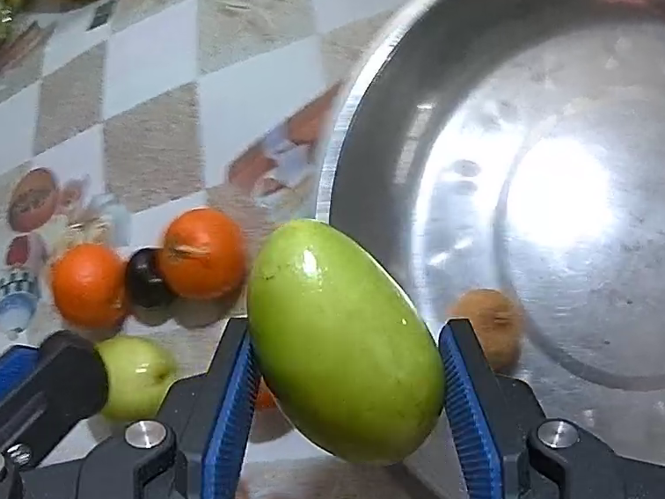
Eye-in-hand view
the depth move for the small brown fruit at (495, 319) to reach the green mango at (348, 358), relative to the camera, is closer
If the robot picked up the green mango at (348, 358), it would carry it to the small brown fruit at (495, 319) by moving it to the right in the frame.
